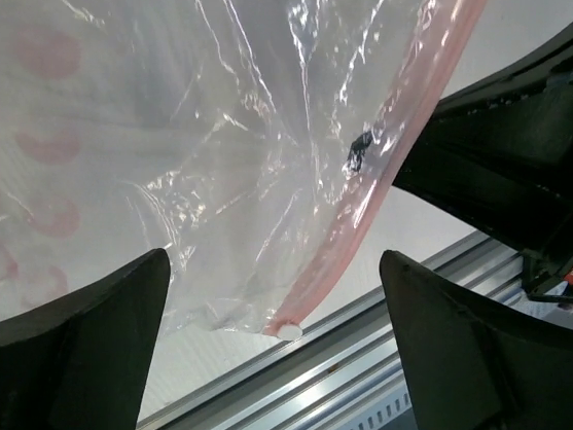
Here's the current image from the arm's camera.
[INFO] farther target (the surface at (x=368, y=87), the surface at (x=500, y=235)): the surface at (x=368, y=87)
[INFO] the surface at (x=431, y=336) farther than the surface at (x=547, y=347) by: 41 mm
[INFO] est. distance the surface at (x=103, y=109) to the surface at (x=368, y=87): 159 mm
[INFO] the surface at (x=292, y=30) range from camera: 223 mm
